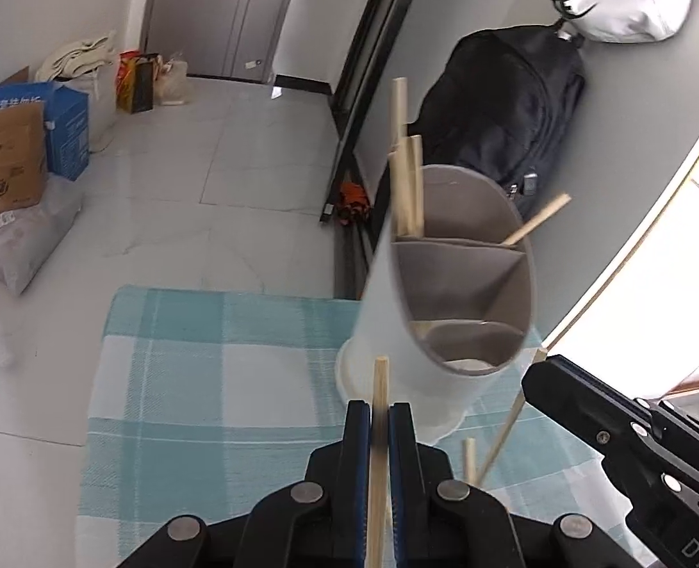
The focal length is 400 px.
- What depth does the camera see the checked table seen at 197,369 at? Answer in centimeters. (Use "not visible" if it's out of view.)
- 28.3 cm
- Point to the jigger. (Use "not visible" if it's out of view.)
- not visible
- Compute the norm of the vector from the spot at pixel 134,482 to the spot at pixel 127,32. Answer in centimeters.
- 248.0 cm
